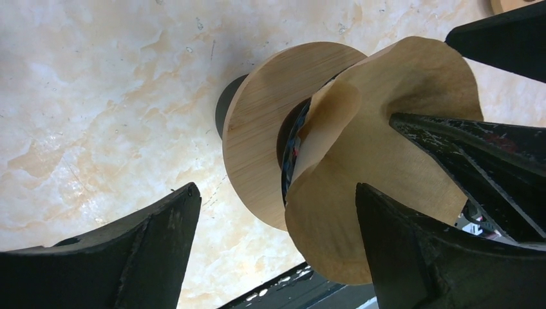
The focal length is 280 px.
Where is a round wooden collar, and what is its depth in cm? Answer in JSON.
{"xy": [292, 74], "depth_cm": 15.4}
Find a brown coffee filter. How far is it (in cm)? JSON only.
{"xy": [414, 80], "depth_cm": 12.2}
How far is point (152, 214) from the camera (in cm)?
9.9
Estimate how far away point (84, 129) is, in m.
0.25
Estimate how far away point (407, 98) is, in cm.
13.5
